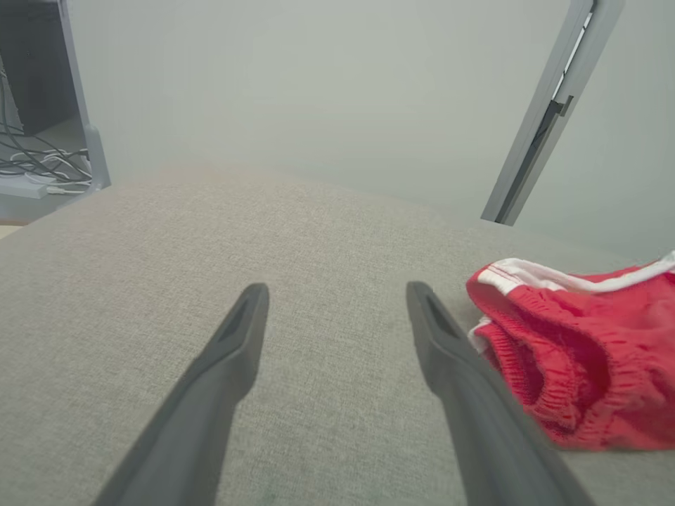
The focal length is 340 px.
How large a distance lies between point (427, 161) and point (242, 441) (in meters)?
0.641

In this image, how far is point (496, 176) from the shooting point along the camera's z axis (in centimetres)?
67.5

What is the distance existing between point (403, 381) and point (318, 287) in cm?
9.5

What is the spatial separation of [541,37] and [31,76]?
185.8cm

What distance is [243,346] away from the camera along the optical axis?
0.259 feet

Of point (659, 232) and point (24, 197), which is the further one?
point (24, 197)

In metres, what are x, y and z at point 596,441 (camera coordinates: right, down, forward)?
(0.136, 0.099, 0.169)

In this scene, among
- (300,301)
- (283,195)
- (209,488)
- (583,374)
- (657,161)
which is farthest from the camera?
(657,161)

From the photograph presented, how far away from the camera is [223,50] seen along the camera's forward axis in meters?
0.697

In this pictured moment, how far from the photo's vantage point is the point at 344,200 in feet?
1.340

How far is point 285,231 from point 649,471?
0.300 m

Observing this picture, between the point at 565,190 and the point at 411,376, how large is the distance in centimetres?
63.6

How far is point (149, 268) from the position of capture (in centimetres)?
25.8

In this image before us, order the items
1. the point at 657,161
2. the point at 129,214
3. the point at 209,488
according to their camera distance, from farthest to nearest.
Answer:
the point at 657,161 → the point at 129,214 → the point at 209,488

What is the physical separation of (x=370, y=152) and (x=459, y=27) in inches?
10.13

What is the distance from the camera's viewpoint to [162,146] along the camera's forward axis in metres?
0.846

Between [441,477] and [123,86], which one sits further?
[123,86]

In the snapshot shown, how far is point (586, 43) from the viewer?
55.2cm

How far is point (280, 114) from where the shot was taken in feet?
2.397

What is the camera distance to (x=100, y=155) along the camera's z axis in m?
0.914

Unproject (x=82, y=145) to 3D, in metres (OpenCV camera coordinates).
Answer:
(-1.055, -0.445, 1.436)

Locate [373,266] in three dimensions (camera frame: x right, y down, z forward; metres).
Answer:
(0.031, 0.011, 0.293)

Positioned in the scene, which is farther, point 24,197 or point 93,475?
point 24,197
